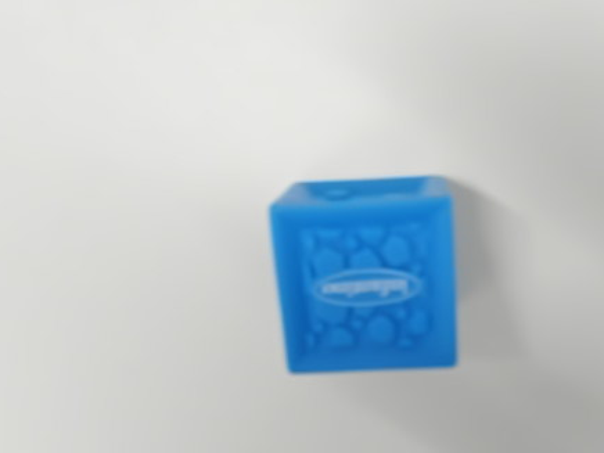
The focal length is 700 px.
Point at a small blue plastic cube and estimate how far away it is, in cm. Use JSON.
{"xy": [363, 248], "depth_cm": 20.9}
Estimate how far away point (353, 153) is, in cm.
24.8
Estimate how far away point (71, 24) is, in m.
0.24
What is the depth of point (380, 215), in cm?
20.6
